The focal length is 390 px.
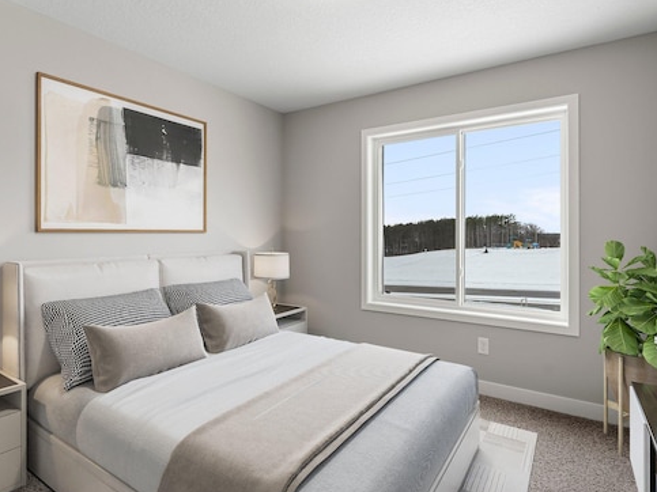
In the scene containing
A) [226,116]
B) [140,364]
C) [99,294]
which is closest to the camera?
[140,364]

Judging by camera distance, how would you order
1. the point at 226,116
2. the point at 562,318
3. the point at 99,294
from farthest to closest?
the point at 226,116 > the point at 562,318 > the point at 99,294

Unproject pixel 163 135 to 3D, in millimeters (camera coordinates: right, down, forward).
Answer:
(-1277, -864, 3010)

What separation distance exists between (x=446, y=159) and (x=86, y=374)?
307 centimetres

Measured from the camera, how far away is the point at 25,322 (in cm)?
212

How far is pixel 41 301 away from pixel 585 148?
141 inches

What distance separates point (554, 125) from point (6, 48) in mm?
3653

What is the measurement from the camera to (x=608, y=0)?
220 centimetres

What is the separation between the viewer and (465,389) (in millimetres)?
2128

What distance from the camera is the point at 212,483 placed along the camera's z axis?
1326 millimetres

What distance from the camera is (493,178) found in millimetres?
3299

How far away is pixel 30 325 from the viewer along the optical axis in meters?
2.13

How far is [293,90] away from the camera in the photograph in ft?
11.7

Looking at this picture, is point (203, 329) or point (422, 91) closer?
point (203, 329)

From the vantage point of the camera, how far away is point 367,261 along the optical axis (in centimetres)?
379

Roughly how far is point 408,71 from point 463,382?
238 cm

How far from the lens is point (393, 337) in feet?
12.0

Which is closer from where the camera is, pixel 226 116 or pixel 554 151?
pixel 554 151

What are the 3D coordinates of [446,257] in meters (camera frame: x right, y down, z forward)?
(1.05, 0.10, 3.52)

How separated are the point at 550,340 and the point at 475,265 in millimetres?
780

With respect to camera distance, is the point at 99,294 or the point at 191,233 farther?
the point at 191,233

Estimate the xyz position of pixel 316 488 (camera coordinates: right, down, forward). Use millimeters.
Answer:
(-38, 744, 1243)

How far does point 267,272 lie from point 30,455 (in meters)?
2.00
